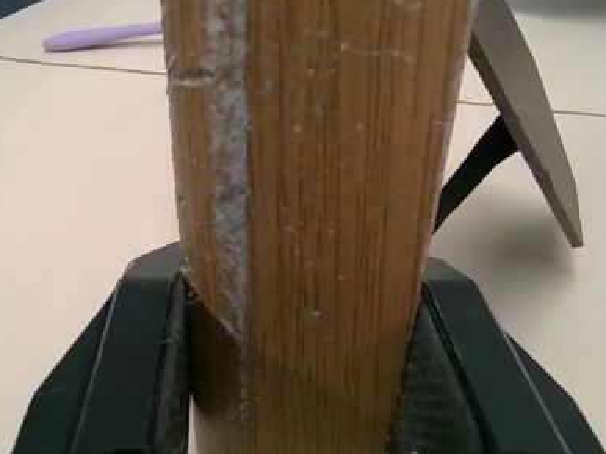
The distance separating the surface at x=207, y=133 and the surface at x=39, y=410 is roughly 3.3 cm.
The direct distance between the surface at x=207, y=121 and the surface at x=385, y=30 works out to 1.9 cm.
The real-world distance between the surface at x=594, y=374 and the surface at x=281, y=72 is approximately 10.6 cm.
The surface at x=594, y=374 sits 13.3 cm from the camera.
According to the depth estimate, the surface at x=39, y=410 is 5.8 cm from the camera.
